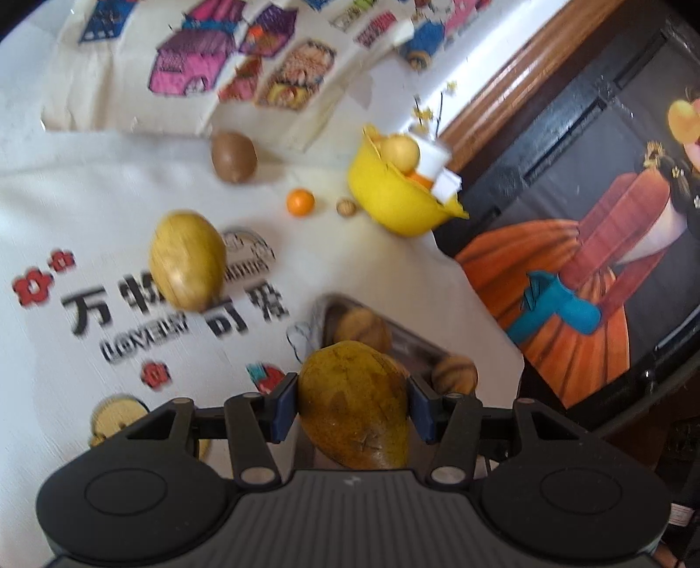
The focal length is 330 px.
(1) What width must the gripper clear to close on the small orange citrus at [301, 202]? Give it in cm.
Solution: It's about 3.5 centimetres across.
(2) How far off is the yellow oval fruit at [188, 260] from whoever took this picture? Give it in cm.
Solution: Looks like 17.7 centimetres.
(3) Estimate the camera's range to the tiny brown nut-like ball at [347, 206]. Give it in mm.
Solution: The tiny brown nut-like ball at [347, 206] sits about 438 millimetres away.
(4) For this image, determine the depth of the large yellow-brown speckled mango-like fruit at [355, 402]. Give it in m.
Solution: It's about 0.122 metres away.
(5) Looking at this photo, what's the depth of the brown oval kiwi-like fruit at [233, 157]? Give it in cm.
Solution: 30.3 centimetres, roughly.
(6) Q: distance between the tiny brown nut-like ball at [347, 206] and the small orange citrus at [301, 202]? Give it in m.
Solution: Roughly 0.097 metres in a straight line.
